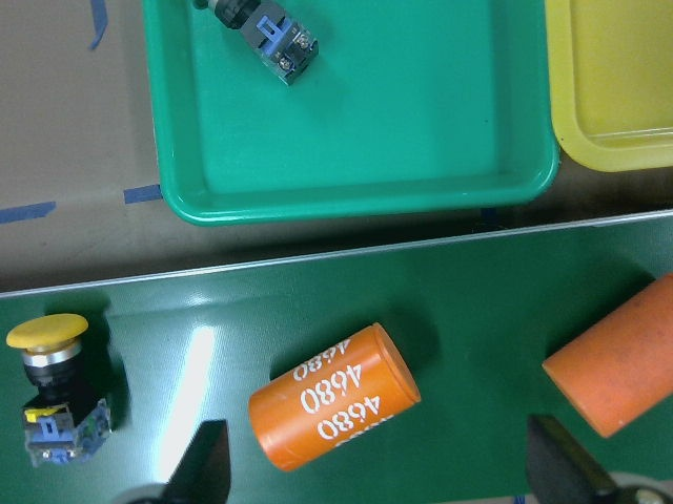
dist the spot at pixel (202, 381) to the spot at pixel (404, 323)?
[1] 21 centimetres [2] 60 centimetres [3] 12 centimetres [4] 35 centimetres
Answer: [3] 12 centimetres
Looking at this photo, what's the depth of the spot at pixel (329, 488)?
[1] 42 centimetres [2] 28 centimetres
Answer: [2] 28 centimetres
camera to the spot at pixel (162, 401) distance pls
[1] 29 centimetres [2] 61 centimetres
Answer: [1] 29 centimetres
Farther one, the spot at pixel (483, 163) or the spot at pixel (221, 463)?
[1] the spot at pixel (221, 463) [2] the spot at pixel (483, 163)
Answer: [2] the spot at pixel (483, 163)
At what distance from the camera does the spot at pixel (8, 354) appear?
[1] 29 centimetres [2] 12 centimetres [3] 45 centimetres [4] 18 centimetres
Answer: [1] 29 centimetres
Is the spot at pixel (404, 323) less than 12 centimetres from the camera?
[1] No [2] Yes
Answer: [1] No
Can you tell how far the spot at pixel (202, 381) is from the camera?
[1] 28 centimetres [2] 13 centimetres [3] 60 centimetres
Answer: [1] 28 centimetres
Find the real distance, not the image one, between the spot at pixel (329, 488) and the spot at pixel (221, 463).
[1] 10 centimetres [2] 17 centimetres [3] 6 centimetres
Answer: [2] 17 centimetres
